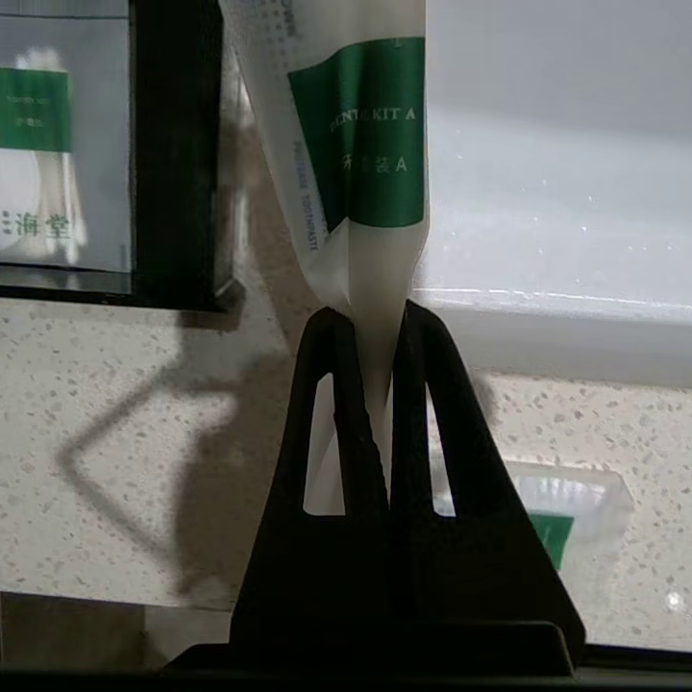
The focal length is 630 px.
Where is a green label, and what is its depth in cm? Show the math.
Location: (357, 92)
Edge pixels: (355, 45), (367, 224)
Size in pixels = √((367 - 355)² + (224 - 45)²) = 179 px
Physical size ≈ 3.0 cm
Distance from the camera = focal length × physical size / size in pixels = 630 × 3.0 / 179 = 10.6 cm
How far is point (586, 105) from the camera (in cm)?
38.1
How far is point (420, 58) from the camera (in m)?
0.104
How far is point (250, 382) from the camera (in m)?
0.274
